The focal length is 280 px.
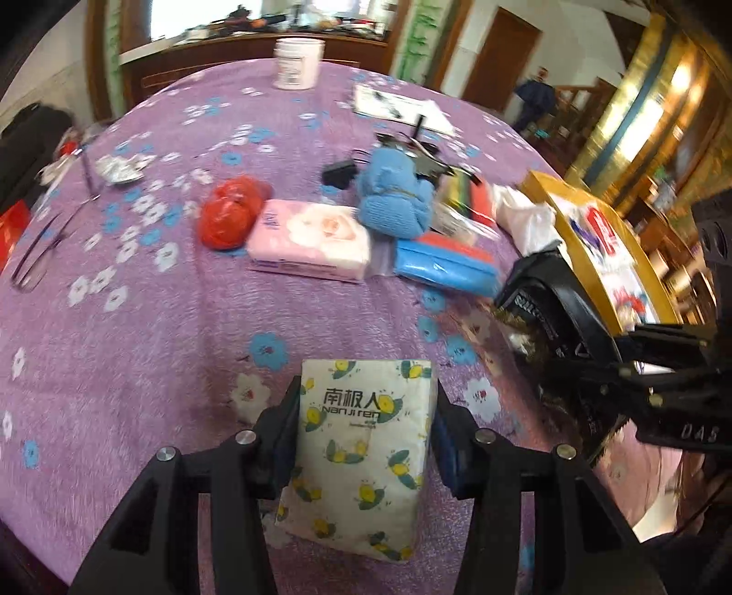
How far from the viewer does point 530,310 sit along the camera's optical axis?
4.69 inches

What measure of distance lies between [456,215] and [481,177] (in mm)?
179

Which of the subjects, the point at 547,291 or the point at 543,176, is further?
the point at 543,176

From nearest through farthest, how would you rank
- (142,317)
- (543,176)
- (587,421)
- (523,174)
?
1. (587,421)
2. (142,317)
3. (543,176)
4. (523,174)

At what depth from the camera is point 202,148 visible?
0.806 ft

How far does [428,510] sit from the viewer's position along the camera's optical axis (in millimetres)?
116

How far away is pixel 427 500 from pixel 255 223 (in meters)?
0.196

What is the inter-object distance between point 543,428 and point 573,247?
0.645 ft

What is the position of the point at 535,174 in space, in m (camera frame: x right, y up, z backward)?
(0.237, 0.187, -0.306)

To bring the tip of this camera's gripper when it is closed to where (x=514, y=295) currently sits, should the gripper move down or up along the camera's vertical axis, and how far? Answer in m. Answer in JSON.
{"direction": "up", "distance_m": 0.041}

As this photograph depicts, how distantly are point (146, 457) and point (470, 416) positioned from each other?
0.516ft

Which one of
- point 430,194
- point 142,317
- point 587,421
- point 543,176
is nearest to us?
point 587,421

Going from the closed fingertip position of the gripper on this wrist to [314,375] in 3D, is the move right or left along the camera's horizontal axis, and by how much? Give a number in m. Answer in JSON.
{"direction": "left", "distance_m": 0.019}

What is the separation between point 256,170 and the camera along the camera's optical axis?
9.28 inches

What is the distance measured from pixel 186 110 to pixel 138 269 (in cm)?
35.1

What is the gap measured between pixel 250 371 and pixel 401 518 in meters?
0.106

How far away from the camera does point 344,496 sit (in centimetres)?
8.1

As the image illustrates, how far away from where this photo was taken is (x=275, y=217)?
174 millimetres

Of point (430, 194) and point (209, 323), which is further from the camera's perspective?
point (430, 194)

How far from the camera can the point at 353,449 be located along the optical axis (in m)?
0.087

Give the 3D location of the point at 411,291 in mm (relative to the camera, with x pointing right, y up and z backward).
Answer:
(31, 12, -192)

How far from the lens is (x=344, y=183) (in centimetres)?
24.0

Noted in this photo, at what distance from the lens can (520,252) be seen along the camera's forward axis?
0.247 meters

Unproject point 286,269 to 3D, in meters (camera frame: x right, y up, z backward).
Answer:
(-0.050, 0.025, -0.173)

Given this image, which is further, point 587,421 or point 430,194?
point 430,194

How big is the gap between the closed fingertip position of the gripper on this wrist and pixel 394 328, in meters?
0.052

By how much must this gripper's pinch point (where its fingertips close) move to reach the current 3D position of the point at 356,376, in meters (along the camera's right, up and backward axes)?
(-0.003, 0.011, 0.033)
